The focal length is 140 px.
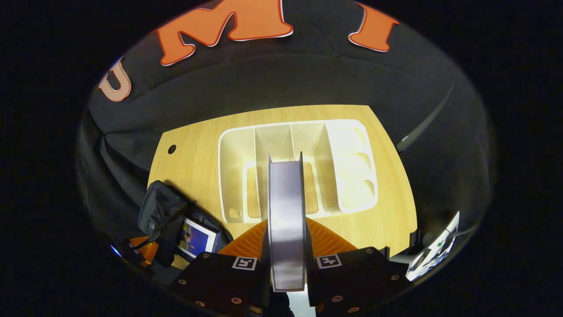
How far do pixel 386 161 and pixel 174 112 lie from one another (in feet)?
2.720

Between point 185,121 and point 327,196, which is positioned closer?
point 327,196

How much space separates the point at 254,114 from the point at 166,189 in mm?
477

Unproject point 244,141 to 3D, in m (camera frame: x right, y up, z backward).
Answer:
(-0.092, 0.058, -0.339)

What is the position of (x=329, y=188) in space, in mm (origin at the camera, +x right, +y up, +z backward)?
(111, -70, -317)

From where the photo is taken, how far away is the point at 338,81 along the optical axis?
1.235 feet

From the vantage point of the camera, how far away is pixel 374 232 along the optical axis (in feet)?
1.034

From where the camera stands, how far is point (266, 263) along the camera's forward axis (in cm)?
6.9

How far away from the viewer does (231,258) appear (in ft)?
0.211

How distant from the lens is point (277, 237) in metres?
0.106

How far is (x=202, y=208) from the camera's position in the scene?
1.296ft

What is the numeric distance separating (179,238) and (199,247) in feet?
0.293

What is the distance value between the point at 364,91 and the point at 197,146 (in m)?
0.712

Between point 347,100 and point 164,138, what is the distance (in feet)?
2.956

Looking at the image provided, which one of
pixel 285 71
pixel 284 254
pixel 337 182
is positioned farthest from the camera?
pixel 285 71

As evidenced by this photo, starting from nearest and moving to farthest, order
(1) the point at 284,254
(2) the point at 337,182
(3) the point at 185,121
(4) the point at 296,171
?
(1) the point at 284,254
(4) the point at 296,171
(2) the point at 337,182
(3) the point at 185,121

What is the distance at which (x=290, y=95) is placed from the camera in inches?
18.19

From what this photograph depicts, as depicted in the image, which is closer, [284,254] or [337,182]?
[284,254]

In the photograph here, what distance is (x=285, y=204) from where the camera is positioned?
0.120 meters

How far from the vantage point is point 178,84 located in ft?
0.961

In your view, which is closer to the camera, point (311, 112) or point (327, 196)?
point (327, 196)

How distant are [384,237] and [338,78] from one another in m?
0.603

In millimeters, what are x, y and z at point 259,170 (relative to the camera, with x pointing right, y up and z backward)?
(-49, -20, -300)
